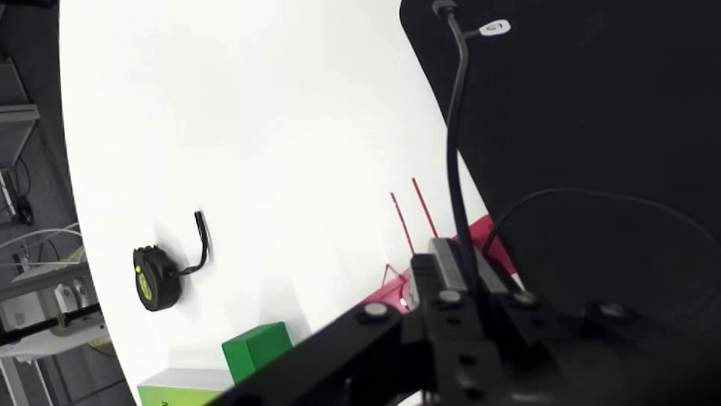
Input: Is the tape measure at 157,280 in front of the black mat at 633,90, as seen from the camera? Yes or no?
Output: no
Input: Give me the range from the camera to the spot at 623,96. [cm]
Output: 30.8 centimeters.
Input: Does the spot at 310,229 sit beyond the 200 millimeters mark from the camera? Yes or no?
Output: yes
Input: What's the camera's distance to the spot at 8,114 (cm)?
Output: The spot at 8,114 sits about 380.4 centimeters away.
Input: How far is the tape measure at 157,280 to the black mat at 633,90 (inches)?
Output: 23.8 inches or so.
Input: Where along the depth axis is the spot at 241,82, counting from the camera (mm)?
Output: About 548 millimeters from the camera.
